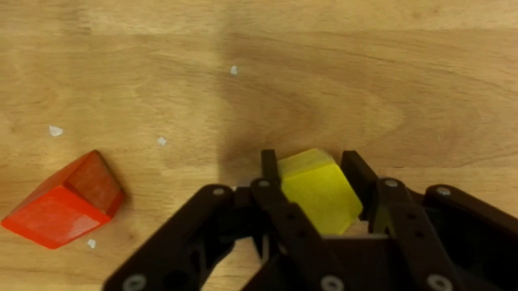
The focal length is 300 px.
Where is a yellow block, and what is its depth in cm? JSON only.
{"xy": [321, 195], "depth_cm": 13.6}
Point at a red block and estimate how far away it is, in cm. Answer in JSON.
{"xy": [61, 212], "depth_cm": 14.2}
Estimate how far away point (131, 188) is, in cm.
17.3
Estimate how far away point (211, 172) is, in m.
0.170
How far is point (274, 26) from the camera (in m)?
0.156
